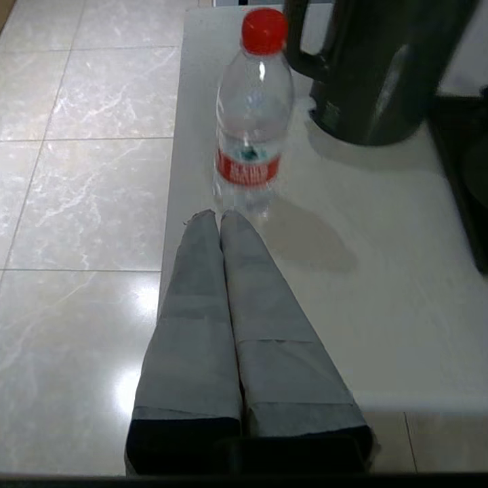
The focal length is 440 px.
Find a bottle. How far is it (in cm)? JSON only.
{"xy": [256, 87], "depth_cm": 34.6}
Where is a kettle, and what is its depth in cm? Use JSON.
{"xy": [379, 63], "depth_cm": 43.4}
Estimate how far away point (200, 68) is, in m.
0.62
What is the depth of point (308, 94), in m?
0.57
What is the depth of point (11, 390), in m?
1.25
